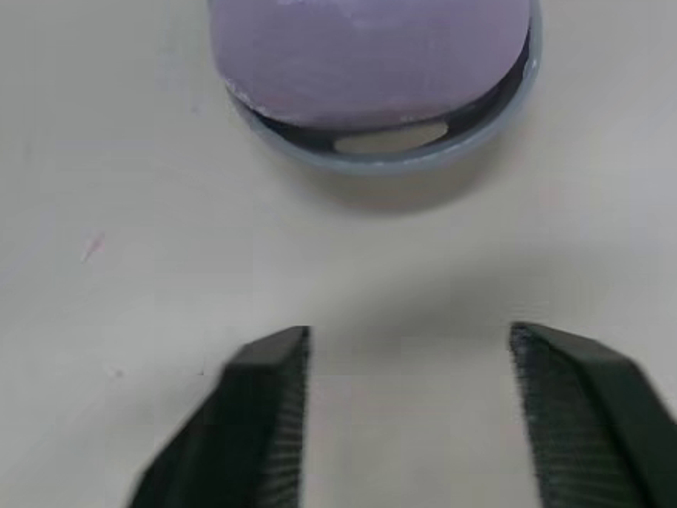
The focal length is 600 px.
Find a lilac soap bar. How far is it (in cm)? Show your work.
Position in the image: (346, 30)
Edge pixels: (212, 30), (528, 30)
Size in pixels = 528 - 212 = 316 px
True size ~ 5.3 cm
Depth = focal length * true size / size in pixels = 600 * 5.3 / 316 = 10.1 cm
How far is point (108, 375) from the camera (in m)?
0.108
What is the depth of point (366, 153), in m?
0.110
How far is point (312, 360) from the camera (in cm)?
10.1
